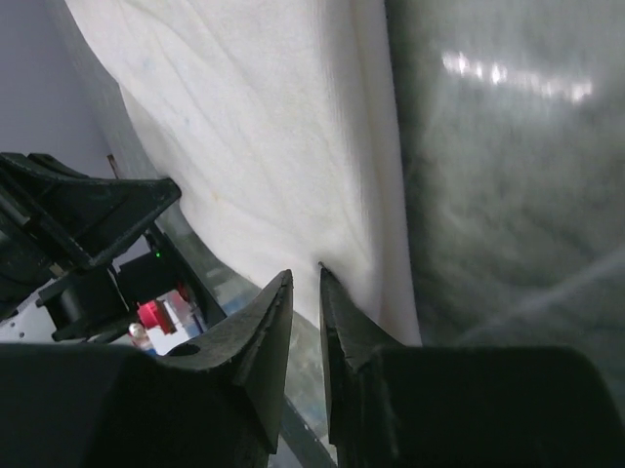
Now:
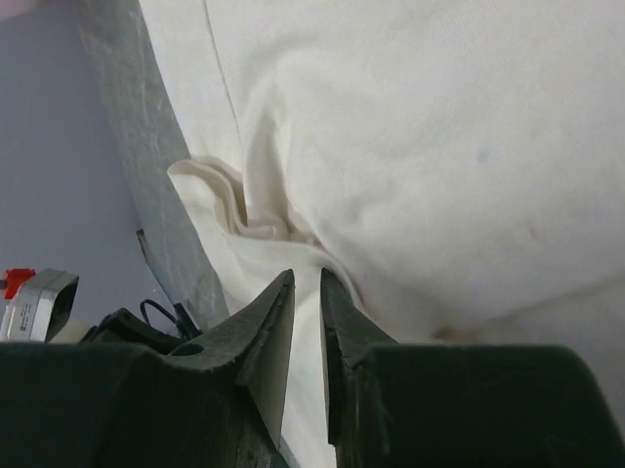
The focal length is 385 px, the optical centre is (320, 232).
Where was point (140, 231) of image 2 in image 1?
[110, 156]
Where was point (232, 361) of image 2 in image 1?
on the gripper
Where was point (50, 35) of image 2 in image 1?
out of view
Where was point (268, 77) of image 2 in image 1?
out of view
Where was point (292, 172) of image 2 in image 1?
out of view
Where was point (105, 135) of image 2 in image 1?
[51, 39]
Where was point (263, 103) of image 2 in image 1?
out of view
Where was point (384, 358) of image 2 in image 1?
on the gripper
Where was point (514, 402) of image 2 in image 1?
on the gripper
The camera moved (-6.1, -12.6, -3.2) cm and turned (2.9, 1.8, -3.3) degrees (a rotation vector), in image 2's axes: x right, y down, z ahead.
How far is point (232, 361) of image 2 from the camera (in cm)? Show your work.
Match in image 1: it moves with the camera, so can't triangulate
Depth ~ 6.3 cm
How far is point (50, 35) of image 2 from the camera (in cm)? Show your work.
Match in image 1: out of view, so can't triangulate
Depth ~ 48.6 cm
